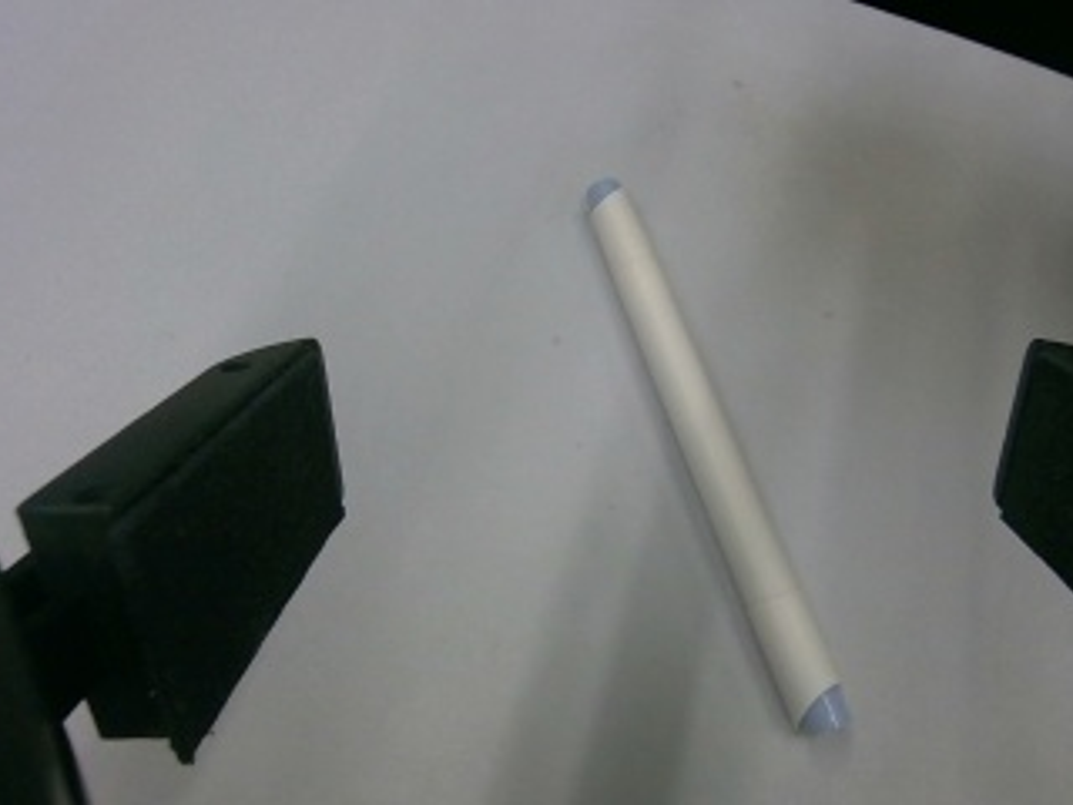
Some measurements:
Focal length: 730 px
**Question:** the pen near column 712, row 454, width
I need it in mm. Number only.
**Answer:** 14

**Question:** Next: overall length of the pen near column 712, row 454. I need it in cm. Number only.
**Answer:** 15.2

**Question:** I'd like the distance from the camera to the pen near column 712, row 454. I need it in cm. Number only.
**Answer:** 17.4

